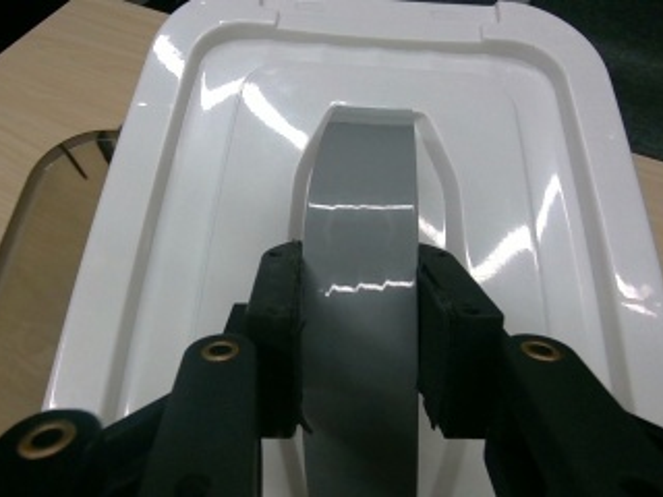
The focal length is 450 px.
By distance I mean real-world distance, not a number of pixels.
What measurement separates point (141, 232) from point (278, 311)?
0.075m

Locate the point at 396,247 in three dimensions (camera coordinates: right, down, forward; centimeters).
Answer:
(1.3, 0.0, 9.5)

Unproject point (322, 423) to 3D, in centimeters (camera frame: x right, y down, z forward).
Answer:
(-0.2, 3.5, 8.9)

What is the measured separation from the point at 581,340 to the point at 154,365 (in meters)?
0.113

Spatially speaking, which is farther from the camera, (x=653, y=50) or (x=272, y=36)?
(x=653, y=50)

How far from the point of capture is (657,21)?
5.093 ft

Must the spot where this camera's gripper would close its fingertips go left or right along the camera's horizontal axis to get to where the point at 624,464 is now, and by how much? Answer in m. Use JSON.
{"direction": "right", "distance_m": 0.028}

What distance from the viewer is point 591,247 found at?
140 mm

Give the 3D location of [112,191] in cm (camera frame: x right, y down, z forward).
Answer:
(-6.9, -1.8, 14.0)

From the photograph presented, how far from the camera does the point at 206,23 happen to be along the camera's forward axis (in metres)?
0.178

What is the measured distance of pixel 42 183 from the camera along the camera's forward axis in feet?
0.798

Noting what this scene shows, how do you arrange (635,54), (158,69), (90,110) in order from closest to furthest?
(158,69) → (90,110) → (635,54)

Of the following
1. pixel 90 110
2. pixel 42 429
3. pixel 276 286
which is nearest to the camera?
pixel 42 429

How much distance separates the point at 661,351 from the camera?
0.110m

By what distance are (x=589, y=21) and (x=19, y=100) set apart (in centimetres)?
174.3

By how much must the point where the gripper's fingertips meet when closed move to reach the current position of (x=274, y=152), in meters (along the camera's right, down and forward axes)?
(-0.025, -0.042, 0.051)

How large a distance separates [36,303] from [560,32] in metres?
0.278

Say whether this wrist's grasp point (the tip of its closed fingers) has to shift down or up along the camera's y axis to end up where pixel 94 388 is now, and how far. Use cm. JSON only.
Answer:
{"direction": "down", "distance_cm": 2.5}

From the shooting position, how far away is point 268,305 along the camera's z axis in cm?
7.6

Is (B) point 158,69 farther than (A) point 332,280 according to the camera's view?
Yes

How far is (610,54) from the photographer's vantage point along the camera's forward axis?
147.0 cm

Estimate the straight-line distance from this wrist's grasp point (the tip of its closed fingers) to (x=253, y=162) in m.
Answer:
0.070

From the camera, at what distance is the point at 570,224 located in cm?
15.0

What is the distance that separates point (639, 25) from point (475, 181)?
6.045 feet

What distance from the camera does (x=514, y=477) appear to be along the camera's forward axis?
69 millimetres

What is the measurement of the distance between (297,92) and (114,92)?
37.6 centimetres

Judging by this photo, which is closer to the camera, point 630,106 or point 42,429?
point 42,429
